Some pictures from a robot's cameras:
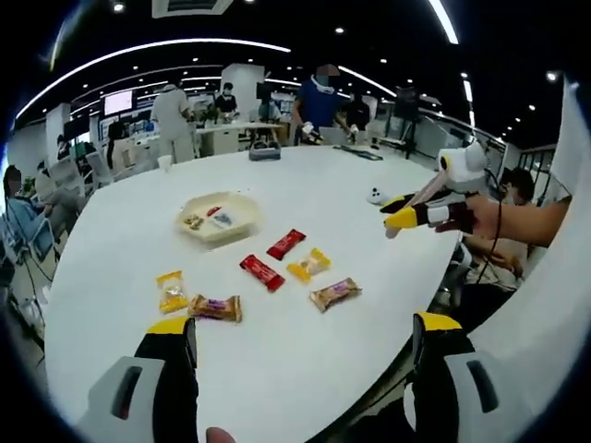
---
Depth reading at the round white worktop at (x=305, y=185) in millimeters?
It's 706 mm away.
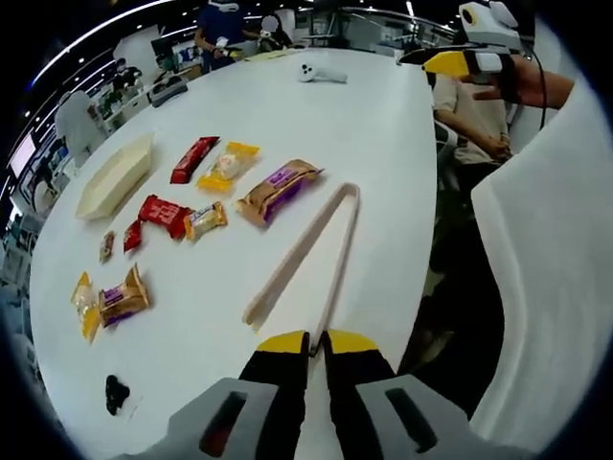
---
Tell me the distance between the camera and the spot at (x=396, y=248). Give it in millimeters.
The camera is 154 mm from the spot at (x=396, y=248).
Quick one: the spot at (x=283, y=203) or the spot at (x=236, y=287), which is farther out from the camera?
The spot at (x=283, y=203) is further.
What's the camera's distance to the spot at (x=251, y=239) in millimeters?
Depth: 162 mm.
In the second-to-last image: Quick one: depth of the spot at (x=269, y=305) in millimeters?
Looks like 283 mm.
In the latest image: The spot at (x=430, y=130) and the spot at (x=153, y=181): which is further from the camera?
The spot at (x=430, y=130), I'd say.
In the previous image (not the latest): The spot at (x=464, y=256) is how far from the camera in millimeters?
About 697 mm.
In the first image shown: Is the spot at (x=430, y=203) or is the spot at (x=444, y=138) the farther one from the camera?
The spot at (x=444, y=138).
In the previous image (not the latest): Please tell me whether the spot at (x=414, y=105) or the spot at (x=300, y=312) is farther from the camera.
I'd go with the spot at (x=414, y=105).
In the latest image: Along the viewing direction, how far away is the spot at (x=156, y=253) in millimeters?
Approximately 156 mm.
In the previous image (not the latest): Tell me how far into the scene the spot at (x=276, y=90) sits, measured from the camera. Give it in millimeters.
Approximately 4909 mm.
